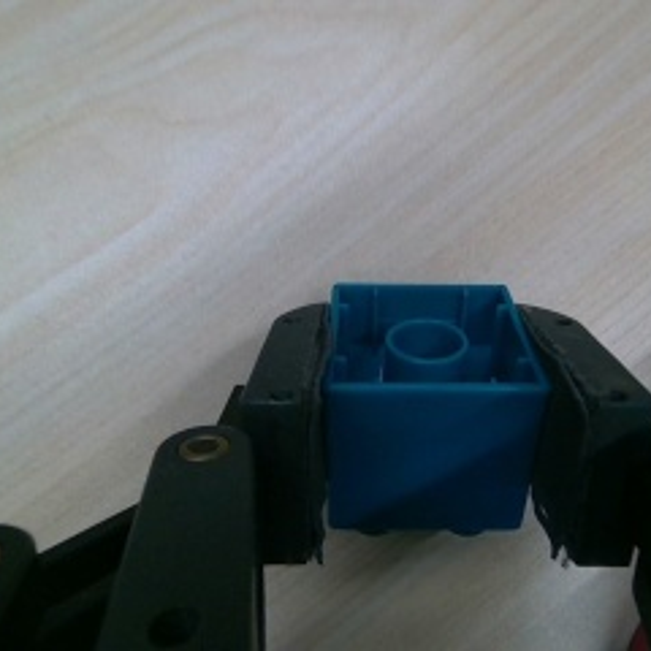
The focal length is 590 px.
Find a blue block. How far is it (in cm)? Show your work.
Location: (408, 345)
Endpoints: (436, 286), (436, 527)
Apparent size = 527 − 286 = 241 px
Physical size ≈ 3.7 cm
Depth = focal length × physical size ÷ apparent size = 590 × 3.7 ÷ 241 = 9.1 cm
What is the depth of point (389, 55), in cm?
13.2
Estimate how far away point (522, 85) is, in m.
0.131
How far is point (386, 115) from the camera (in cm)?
12.9
